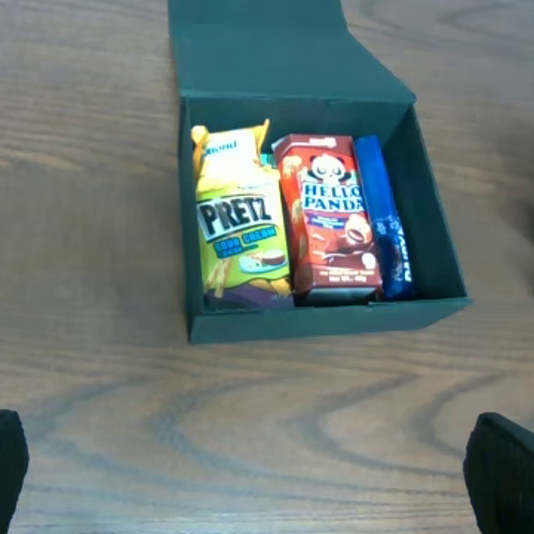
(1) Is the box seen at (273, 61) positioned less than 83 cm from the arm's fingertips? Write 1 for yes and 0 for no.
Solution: 1
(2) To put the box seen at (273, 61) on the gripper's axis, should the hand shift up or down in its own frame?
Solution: up
